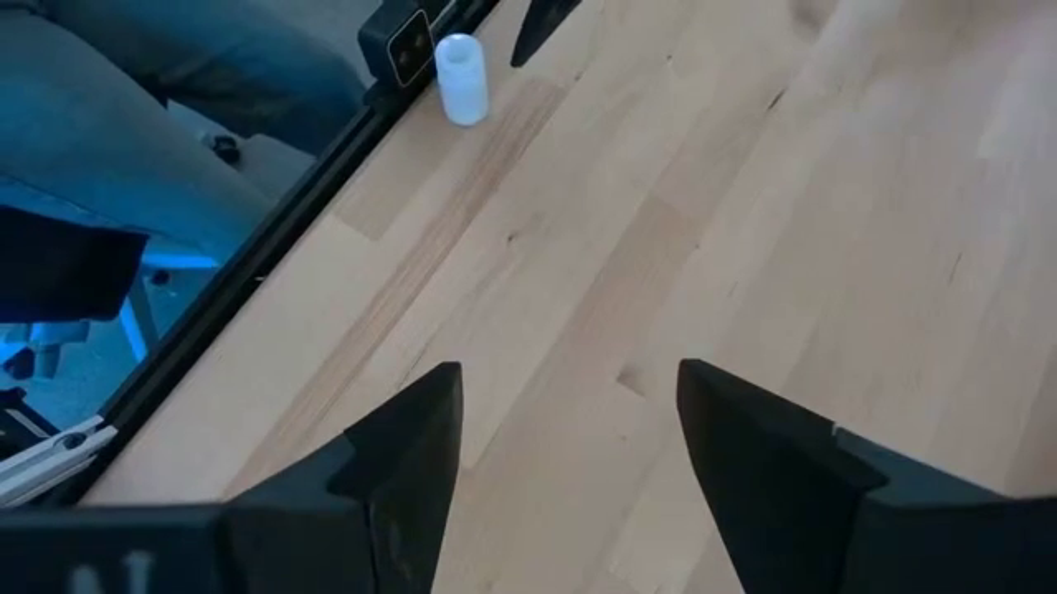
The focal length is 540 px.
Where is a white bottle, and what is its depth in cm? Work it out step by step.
Pixel: (459, 51)
Opposite edges: (456, 33), (469, 125)
Span in the image = sqrt((469 - 456)**2 + (125 - 33)**2) = 93 px
Physical span ~ 6.5 cm
Distance = focal length * physical span / span in the image = 540 * 6.5 / 93 = 37.7 cm
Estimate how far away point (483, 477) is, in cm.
33.1
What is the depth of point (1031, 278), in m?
0.37
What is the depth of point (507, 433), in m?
0.34
